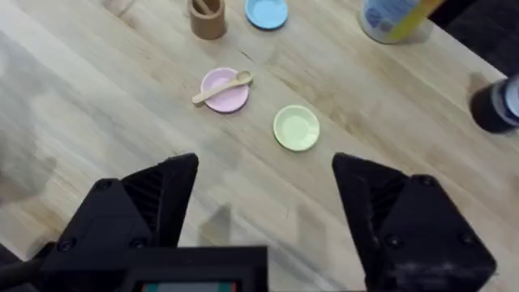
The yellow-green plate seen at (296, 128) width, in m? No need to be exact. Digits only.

0.08

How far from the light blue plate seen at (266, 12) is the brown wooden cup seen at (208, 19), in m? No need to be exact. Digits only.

0.13

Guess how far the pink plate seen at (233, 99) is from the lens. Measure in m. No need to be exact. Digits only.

0.49

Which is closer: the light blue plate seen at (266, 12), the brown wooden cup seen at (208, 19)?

brown wooden cup

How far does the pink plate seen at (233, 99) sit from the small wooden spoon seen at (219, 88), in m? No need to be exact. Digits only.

0.03

